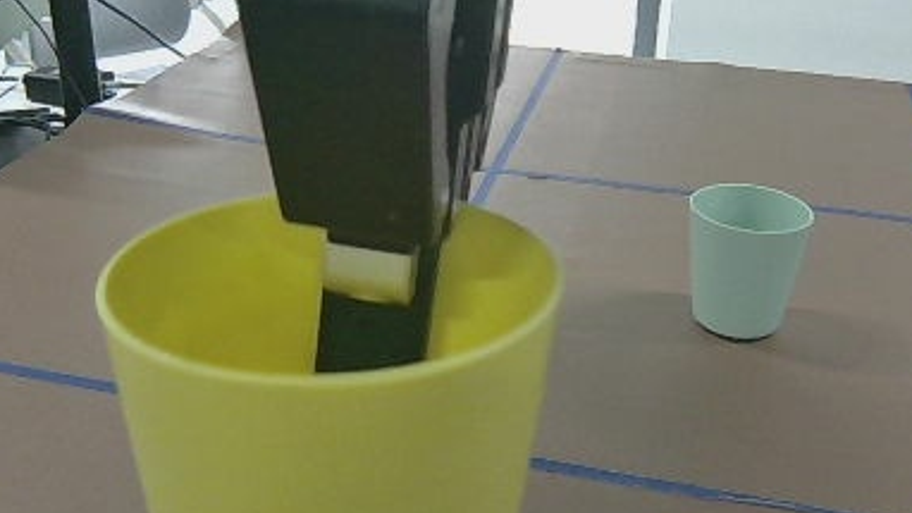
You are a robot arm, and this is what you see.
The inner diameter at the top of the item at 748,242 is 0.07 m.
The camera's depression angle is 27 degrees.
